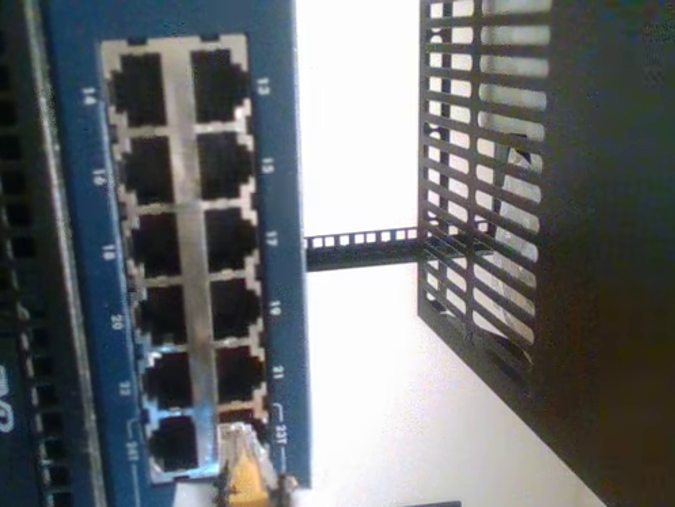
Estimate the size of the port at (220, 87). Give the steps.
Real span: about 1.2 cm
Opposite edges: (218, 51), (223, 121)
Apparent span = sqrt((223 - 218)^2 + (121 - 51)^2) = 70 px
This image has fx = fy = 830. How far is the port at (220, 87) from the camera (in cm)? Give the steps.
Distance = focal length * real span / apparent span = 830 * 1.2 / 70 = 14.2 cm
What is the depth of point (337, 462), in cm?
274.4
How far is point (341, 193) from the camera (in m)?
2.08
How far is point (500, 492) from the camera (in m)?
2.85
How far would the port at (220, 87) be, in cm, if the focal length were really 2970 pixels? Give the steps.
Distance = focal length * real span / apparent span = 2970 * 1.2 / 70 = 50.9 cm
